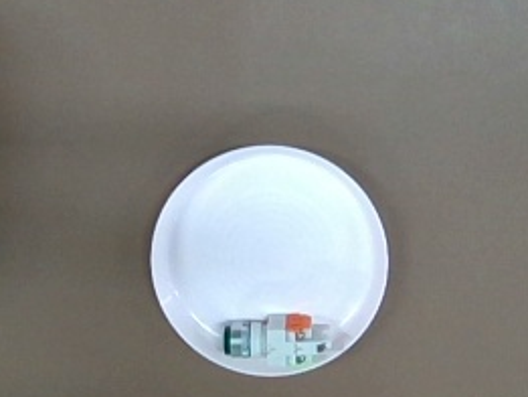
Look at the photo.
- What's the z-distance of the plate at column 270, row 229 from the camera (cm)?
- 62.3 cm
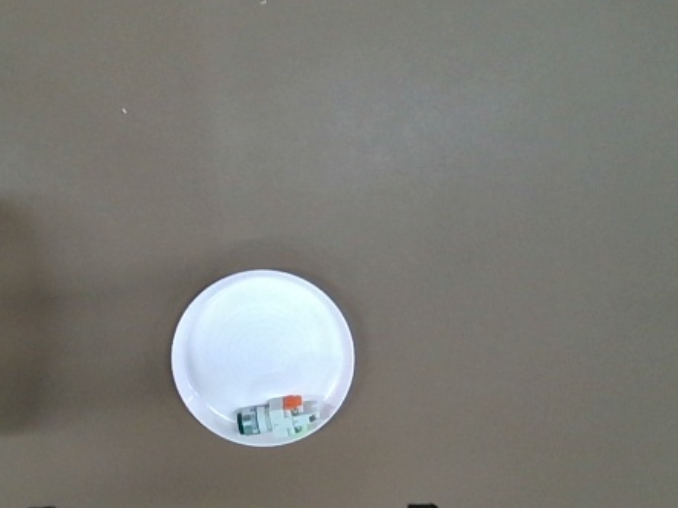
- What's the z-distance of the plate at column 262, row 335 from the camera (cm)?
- 61.1 cm
